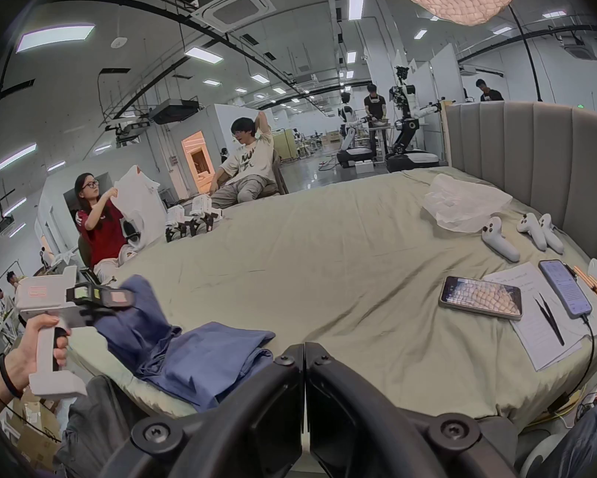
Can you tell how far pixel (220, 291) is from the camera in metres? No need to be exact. About 0.5 m.
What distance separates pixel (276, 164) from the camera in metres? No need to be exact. About 1.8 m.
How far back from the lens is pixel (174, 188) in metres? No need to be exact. About 6.8 m.
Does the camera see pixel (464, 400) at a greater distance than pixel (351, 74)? Nope.
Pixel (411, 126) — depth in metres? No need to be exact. About 2.2 m.
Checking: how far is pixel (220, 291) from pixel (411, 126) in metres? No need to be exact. About 2.8 m.
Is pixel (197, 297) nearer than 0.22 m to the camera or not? Nope.
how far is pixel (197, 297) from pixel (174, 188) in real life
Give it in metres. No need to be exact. About 7.9 m.
